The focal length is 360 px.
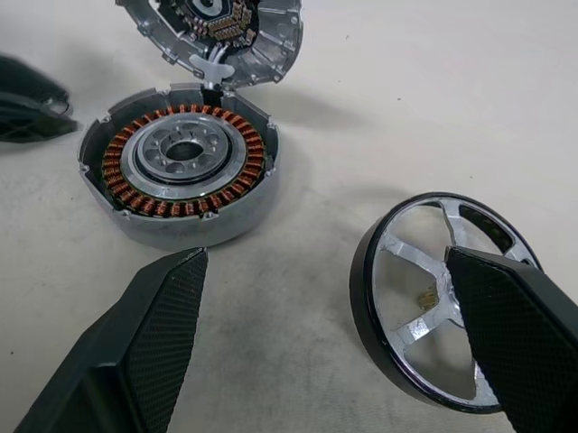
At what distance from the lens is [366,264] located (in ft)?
0.43

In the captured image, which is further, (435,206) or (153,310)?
(435,206)

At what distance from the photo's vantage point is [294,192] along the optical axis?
18.9cm

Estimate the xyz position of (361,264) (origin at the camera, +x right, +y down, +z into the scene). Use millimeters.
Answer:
(27, 17, 132)

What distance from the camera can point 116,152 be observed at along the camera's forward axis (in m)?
0.17

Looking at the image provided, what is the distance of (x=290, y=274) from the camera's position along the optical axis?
6.40 inches

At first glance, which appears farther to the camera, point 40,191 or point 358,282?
point 40,191

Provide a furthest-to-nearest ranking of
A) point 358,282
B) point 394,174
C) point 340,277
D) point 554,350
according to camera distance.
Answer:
1. point 394,174
2. point 340,277
3. point 358,282
4. point 554,350

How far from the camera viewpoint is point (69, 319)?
0.474 ft

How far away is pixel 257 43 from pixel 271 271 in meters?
0.11

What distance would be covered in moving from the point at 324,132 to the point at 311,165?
0.092 feet

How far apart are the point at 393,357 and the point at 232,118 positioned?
5.50 inches

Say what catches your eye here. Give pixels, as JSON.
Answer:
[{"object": "dark spoked rotor", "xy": [397, 262]}]

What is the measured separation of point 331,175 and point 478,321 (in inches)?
4.83

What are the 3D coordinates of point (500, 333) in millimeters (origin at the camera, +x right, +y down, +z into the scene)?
(46, 25, 77)

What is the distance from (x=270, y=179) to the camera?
0.16 m

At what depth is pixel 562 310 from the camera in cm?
6.5

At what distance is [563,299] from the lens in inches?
2.67
